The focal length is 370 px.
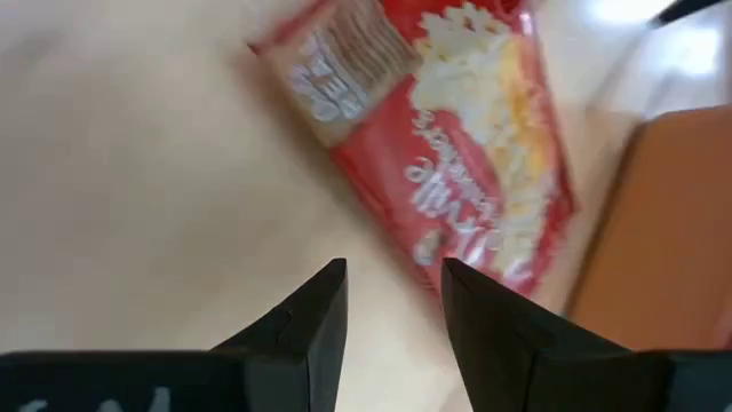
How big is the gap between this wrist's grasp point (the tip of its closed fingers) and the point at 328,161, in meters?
0.043

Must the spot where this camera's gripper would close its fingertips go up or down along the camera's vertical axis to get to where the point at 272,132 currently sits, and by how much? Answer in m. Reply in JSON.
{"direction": "up", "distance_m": 0.041}

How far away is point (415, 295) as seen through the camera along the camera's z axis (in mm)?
167

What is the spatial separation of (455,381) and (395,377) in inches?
2.17

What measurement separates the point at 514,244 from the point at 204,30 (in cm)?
14.4

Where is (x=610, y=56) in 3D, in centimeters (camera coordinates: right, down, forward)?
(15.6, -9.6, 23.1)

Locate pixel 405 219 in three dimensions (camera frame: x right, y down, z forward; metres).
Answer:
(0.014, 0.004, 0.124)

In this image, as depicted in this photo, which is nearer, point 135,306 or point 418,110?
point 135,306

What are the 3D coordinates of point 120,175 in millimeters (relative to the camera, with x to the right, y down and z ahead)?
(-56, -8, 84)

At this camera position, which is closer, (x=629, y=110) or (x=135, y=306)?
(x=135, y=306)

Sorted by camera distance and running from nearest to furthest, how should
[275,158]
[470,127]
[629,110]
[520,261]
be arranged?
[275,158] → [470,127] → [520,261] → [629,110]

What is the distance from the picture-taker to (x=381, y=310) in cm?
15.3

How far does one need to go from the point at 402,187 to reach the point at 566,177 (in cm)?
11.1

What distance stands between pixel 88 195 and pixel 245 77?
4.7 centimetres

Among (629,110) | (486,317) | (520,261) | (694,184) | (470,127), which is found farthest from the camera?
(629,110)

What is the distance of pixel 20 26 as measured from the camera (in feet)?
0.228

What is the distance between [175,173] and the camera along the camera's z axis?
0.092 meters

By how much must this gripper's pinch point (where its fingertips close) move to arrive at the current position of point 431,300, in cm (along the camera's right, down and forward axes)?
(2.2, 2.5, 6.6)

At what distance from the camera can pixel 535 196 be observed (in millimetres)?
168

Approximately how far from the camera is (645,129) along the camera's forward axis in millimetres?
252

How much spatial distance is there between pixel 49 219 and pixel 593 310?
259 millimetres

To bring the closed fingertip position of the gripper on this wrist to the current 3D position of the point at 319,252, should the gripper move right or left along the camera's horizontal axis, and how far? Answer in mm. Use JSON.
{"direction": "left", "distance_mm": 25}

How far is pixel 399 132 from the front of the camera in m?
0.116

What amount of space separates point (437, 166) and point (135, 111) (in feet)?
0.296

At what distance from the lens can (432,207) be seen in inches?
5.16

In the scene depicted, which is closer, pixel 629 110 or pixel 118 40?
pixel 118 40

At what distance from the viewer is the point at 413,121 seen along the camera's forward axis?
0.391 ft
